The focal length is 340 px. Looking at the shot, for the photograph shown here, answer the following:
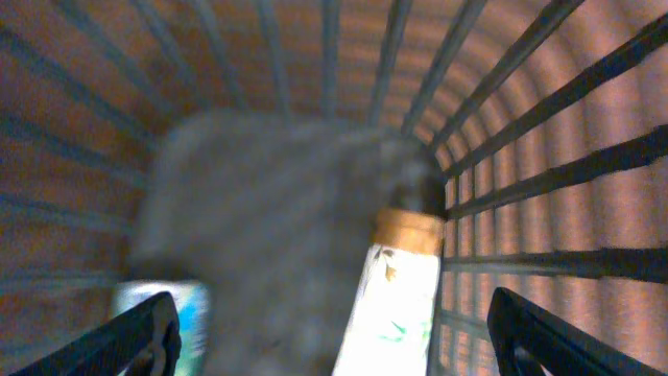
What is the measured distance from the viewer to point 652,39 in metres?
0.103

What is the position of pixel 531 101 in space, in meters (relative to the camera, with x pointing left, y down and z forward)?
(-0.089, -0.040, 0.153)

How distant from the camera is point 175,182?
0.272 metres

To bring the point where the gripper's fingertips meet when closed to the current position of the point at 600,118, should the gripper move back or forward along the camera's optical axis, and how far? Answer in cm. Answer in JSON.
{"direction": "forward", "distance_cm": 2.6}

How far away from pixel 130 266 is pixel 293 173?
141 mm

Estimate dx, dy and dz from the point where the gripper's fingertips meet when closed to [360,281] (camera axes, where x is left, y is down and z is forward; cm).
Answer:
(-2.0, 3.7, 16.4)

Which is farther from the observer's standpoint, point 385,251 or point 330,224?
point 330,224

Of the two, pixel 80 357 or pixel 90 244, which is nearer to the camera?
pixel 80 357

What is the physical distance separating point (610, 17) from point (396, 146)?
170mm

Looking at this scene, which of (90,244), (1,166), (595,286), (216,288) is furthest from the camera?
(216,288)

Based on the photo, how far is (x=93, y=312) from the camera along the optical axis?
22.6 cm

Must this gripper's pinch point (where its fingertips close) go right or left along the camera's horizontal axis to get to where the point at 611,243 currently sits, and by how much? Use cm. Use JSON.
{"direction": "right", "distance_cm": 9.6}

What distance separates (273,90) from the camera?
9.75 inches

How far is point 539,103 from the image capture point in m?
0.151

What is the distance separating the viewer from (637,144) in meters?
0.108

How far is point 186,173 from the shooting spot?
0.274 meters

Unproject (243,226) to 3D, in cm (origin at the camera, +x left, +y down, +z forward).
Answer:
(7.3, 2.9, 26.8)

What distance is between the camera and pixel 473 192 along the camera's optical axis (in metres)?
0.211

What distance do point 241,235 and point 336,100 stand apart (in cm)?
12.7

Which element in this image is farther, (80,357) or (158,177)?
(158,177)

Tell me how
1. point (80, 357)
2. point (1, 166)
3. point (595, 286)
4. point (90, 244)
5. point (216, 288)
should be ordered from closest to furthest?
point (80, 357) → point (595, 286) → point (1, 166) → point (90, 244) → point (216, 288)

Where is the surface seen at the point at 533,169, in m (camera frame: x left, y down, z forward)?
(-0.092, -0.009, 0.156)

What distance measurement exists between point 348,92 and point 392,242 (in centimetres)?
10.9

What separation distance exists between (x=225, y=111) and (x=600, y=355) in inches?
10.85

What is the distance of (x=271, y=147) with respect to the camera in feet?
0.917

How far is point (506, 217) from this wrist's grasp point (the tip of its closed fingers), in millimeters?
121

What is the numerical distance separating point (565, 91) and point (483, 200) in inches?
3.06
